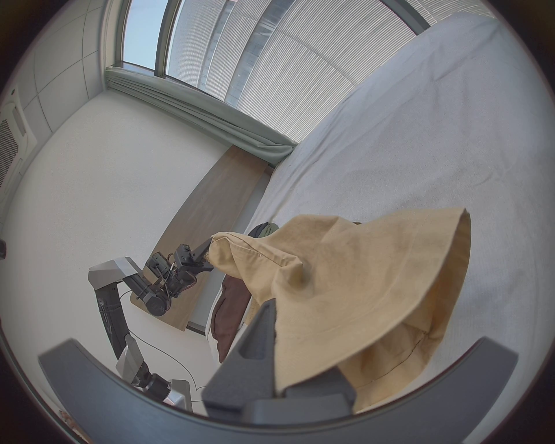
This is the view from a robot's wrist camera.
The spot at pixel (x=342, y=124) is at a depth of 51.8 centimeters.
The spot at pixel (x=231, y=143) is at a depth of 128.1 centimeters.
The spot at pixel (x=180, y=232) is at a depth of 88.4 centimeters.
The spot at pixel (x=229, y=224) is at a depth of 105.2 centimeters.
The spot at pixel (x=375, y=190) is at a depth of 22.6 centimeters.
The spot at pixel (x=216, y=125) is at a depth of 108.6 centimeters.
